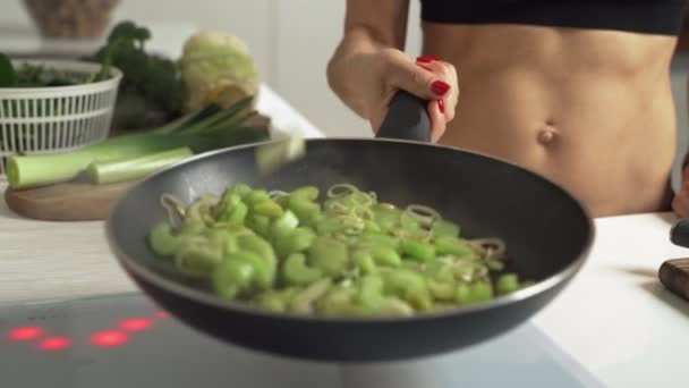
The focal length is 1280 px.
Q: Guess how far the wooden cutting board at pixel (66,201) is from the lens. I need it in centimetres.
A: 104.4 cm
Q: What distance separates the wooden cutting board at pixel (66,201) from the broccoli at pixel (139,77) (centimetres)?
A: 31.4 cm
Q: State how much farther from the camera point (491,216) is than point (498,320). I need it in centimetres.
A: 15.8 cm
